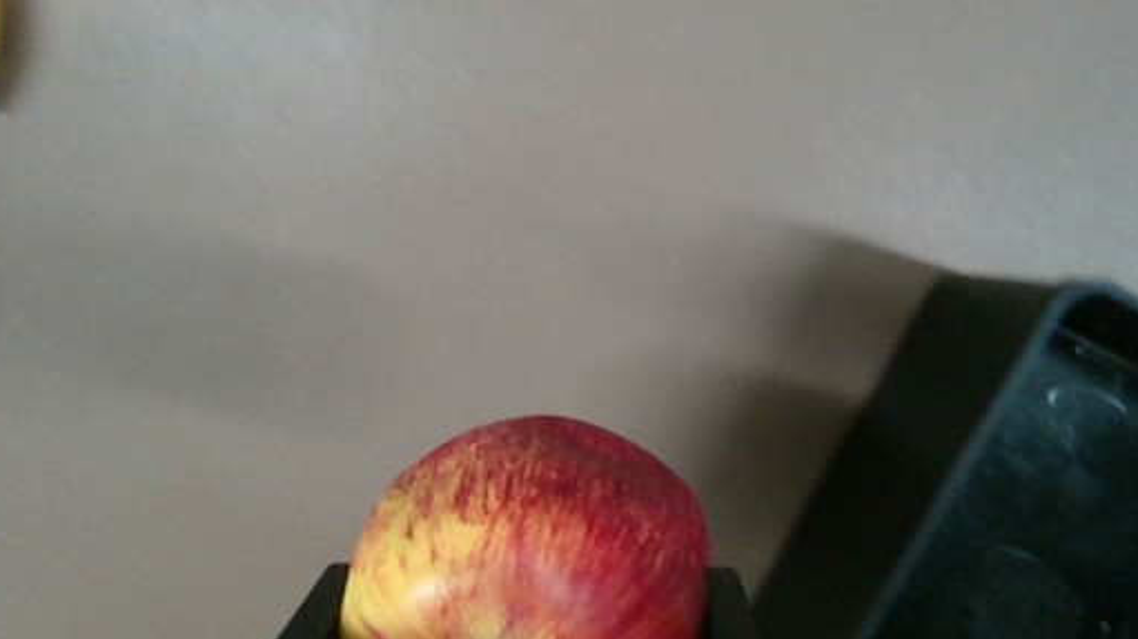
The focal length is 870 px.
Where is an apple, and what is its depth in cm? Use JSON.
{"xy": [524, 611], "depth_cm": 13.0}
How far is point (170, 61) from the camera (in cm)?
34.1
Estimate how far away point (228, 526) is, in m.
0.374
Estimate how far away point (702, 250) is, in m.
0.355
